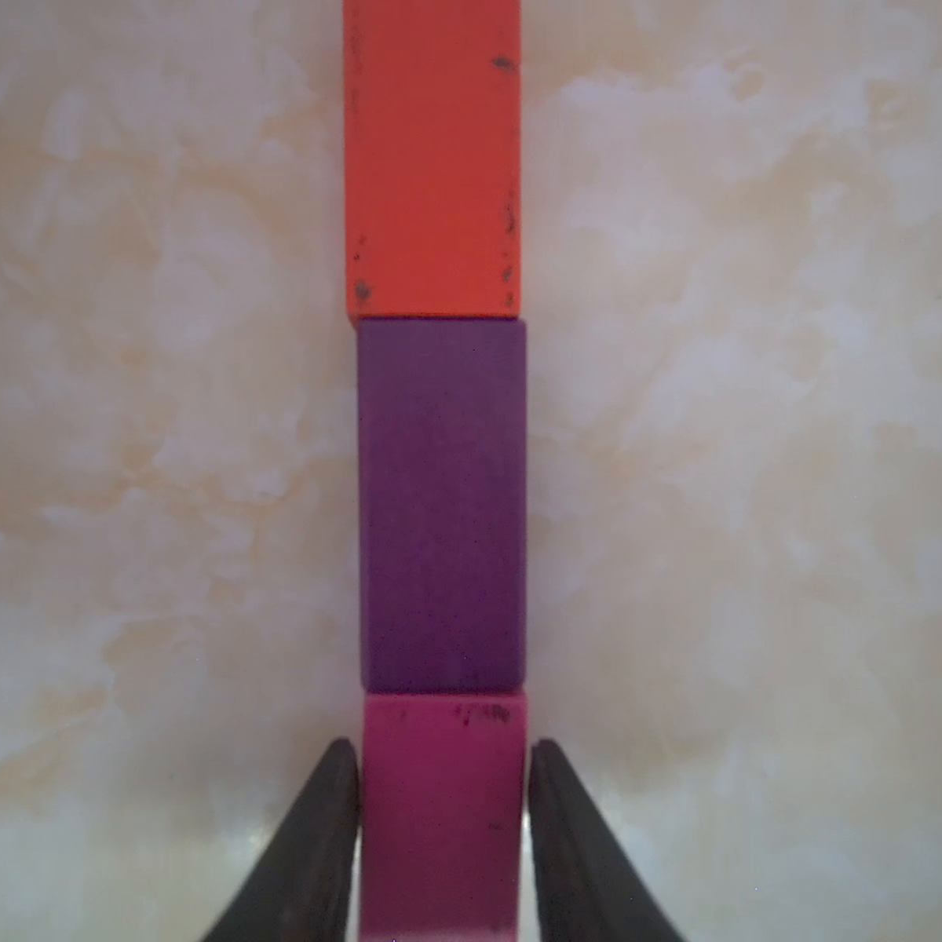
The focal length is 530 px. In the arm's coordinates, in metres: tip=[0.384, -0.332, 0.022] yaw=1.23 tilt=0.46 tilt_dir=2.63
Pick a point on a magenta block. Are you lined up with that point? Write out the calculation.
Magenta block: at (440, 823)
Going straight down, the gripper lands at: (443, 765)
Gap right in the picture ≈ -0.001 m
Gap up in the picture ≈ -0.005 m
Picture right, in the arm's axes = (cos(yaw), sin(yaw)) = (cos(1.23), sin(1.23)) = (0.334, 0.942)
Picture up, in the arm's axes = (-sin(yaw), cos(yaw)) = (-0.942, 0.334)
Move = gap right × picture right + gap up × picture up = -0.001 × (0.334, 0.942) + (-0.005) × (-0.942, 0.334) = (0.004, -0.003) m
New position = tip + move = (0.384, -0.332) + (0.004, -0.003) = (0.388, -0.335) m
Length of the move = √(0.004² + (-0.003)²) = 0.005 m
Lined up (within 0.02 m)? 0.005 < 0.02, so yes
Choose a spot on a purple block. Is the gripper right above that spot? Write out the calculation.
Purple block: at (440, 505)
Going straight down, the gripper lands at: (443, 765)
Gap right in the picture ≈ -0.001 m
Gap up in the picture ≈ 0.045 m
Picture right, in the arm's axes = (cos(yaw), sin(yaw)) = (cos(1.23), sin(1.23)) = (0.334, 0.942)
Picture up, in the arm's axes = (-sin(yaw), cos(yaw)) = (-0.942, 0.334)
Move = gap right × picture right + gap up × picture up = -0.001 × (0.334, 0.942) + 0.045 × (-0.942, 0.334) = (-0.043, 0.014) m
New position = tip + move = (0.384, -0.332) + (-0.043, 0.014) = (0.341, -0.318) m
Length of the move = √((-0.043)² + 0.014²) = 0.045 m
Lined up (within 0.02 m)? 0.045 ≥ 0.02, so no
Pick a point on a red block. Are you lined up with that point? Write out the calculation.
Red block: at (432, 155)
Going straight down, the gripper lands at: (443, 765)
Gap right in the picture ≈ -0.002 m
Gap up in the picture ≈ 0.099 m
Picture right, in the arm's axes = (cos(yaw), sin(yaw)) = (cos(1.23), sin(1.23)) = (0.334, 0.942)
Picture up, in the arm's axes = (-sin(yaw), cos(yaw)) = (-0.942, 0.334)
Move = gap right × picture right + gap up × picture up = -0.002 × (0.334, 0.942) + 0.099 × (-0.942, 0.334) = (-0.094, 0.031) m
New position = tip + move = (0.384, -0.332) + (-0.094, 0.031) = (0.290, -0.301) m
Length of the move = √((-0.094)² + 0.031²) = 0.099 m
Lined up (within 0.02 m)? 0.099 ≥ 0.02, so no
